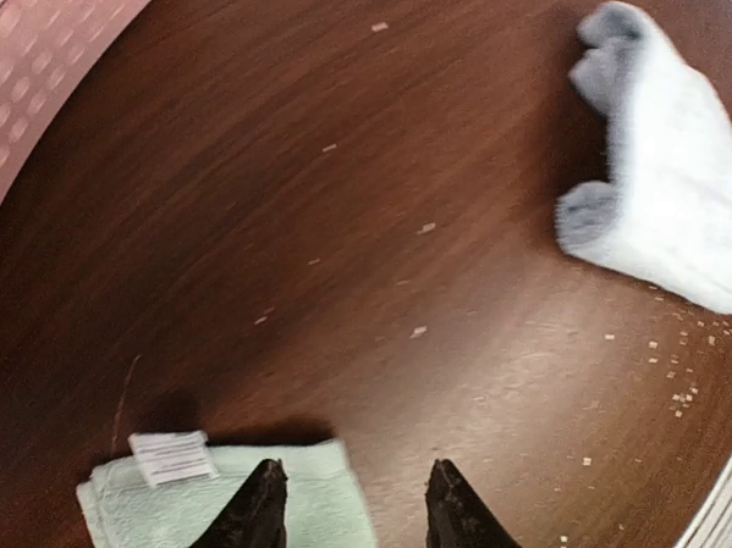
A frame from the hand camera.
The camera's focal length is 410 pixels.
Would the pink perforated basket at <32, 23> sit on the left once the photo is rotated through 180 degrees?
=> no
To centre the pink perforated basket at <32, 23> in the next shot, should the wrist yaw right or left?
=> left
